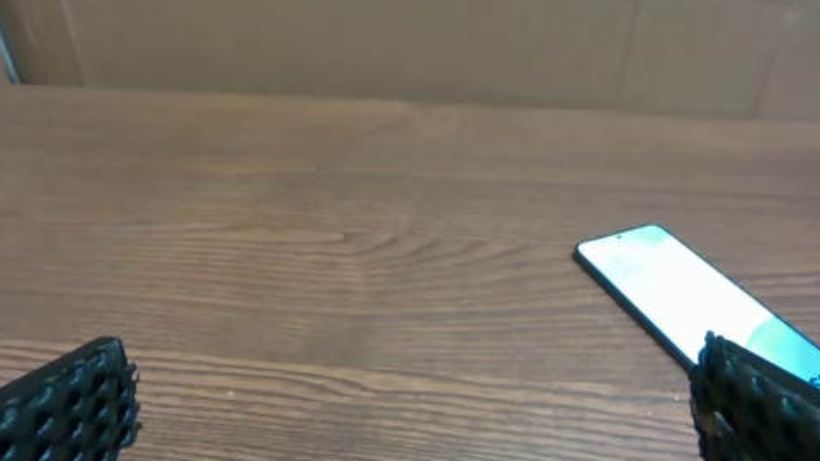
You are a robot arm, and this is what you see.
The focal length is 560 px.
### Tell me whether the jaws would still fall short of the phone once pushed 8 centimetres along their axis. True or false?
True.

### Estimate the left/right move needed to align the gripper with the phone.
For the phone: 17.3 centimetres to the right.

